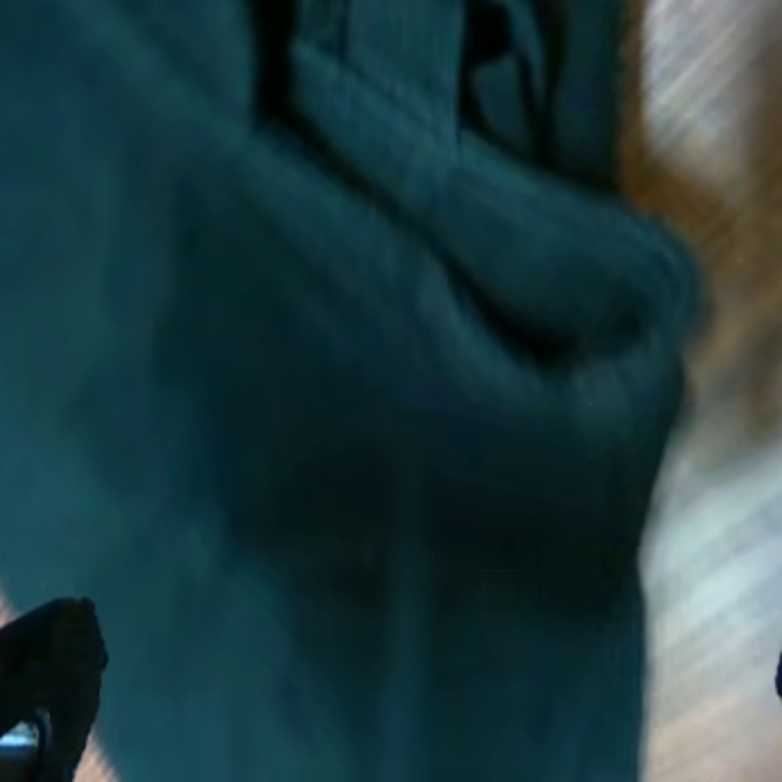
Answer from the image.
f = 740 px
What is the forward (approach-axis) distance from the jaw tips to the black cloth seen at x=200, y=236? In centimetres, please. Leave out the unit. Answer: 5.4
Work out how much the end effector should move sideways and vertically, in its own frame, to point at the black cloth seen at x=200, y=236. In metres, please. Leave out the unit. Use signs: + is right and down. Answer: -0.042, -0.040
